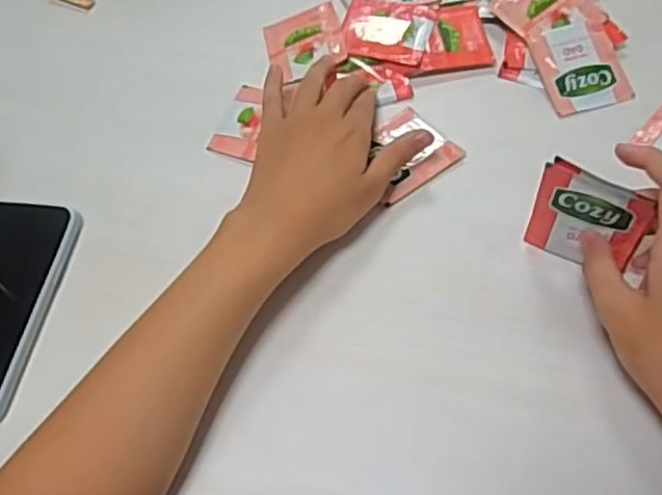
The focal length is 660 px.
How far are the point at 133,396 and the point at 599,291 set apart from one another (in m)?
0.271

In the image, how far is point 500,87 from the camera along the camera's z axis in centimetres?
52.8

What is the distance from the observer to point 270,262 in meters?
0.404

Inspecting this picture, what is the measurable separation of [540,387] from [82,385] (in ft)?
0.870

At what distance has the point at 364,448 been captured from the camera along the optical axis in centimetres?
39.0

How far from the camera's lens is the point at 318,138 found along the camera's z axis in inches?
17.37

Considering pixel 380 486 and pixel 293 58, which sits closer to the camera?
pixel 380 486

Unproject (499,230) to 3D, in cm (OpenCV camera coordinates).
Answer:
(11.8, -1.2, 46.4)

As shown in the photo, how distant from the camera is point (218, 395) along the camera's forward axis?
401 millimetres

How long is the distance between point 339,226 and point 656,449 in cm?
22.9

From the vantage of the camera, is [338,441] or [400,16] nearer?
[338,441]

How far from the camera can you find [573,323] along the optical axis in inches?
16.33

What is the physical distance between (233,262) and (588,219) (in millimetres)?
220

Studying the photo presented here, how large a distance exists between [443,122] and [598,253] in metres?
0.172

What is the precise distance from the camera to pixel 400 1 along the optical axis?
22.31 inches

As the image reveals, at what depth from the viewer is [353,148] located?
1.451ft

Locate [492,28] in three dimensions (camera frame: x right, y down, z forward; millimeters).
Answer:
(134, -182, 552)

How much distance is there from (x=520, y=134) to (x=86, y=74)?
391mm

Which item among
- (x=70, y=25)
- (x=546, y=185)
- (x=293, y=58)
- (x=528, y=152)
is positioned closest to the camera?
(x=546, y=185)

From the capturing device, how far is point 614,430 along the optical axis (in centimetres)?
37.9

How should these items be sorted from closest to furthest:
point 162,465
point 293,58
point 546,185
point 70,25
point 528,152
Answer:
1. point 162,465
2. point 546,185
3. point 528,152
4. point 293,58
5. point 70,25

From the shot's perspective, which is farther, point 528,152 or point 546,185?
point 528,152

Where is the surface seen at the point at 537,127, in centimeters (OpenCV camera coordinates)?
(15.7, -9.2, 50.5)
